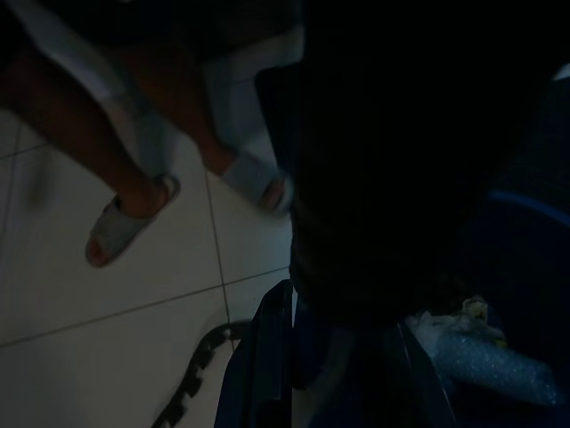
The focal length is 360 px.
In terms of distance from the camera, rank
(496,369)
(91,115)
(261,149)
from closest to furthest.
(496,369) < (91,115) < (261,149)

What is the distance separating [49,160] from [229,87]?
0.472 m

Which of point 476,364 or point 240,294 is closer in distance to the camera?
point 476,364

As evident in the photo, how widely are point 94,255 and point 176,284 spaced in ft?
0.610

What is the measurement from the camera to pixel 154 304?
0.724m

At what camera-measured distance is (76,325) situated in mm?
725

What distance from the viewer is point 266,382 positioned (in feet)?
0.227

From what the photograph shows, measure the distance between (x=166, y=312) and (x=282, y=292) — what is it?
0.693 m

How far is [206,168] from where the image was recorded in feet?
2.484

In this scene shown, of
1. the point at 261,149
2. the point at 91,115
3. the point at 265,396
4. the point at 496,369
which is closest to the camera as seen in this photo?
the point at 265,396

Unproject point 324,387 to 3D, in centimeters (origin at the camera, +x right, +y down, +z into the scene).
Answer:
(0.7, 3.6, 7.4)

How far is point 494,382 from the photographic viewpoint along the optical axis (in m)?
0.419

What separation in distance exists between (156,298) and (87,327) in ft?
0.492

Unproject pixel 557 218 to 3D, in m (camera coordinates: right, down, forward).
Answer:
(0.281, 0.003, 0.371)

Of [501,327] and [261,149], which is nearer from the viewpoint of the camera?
[501,327]

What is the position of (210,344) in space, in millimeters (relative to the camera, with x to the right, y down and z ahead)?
(-140, 232, 640)

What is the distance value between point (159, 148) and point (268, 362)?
0.853 meters

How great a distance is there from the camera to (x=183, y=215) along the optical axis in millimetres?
785

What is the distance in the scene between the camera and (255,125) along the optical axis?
2.701 feet

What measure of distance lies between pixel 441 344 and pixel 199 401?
0.434m

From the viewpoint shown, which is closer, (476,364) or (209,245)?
(476,364)

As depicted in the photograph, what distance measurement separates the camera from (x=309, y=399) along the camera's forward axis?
7.4 centimetres

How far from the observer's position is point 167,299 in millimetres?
726
